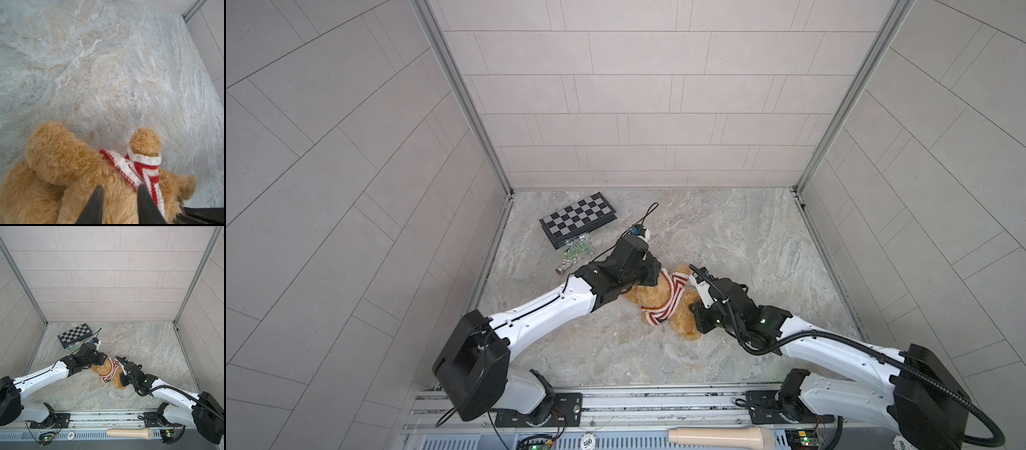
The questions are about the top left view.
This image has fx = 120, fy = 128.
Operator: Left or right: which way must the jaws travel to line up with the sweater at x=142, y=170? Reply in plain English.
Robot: To line up with the sweater at x=142, y=170, the gripper must shift right.
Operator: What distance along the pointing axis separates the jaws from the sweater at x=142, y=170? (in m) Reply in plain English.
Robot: To be level with the sweater at x=142, y=170, the gripper must still advance 0.053 metres.
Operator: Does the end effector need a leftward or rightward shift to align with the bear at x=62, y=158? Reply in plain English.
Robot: In the photo, the bear at x=62, y=158 is found to the left of the gripper.
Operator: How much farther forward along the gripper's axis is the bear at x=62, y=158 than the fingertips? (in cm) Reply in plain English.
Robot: The fingertips would draw even with the bear at x=62, y=158 after a forward move of 5.4 centimetres.
